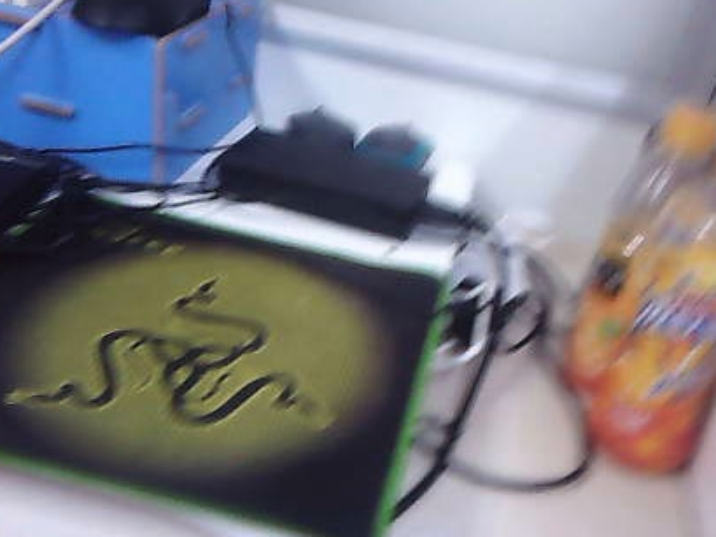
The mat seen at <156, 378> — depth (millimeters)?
I'd say 428 millimeters.
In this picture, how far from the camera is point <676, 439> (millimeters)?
492 millimeters.
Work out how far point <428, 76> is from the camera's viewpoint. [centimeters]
That's 71.2 centimeters.
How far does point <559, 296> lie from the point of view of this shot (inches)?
Somewhere near 26.7 inches.
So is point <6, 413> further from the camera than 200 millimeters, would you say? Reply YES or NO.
YES
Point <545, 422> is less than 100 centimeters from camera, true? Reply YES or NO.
YES
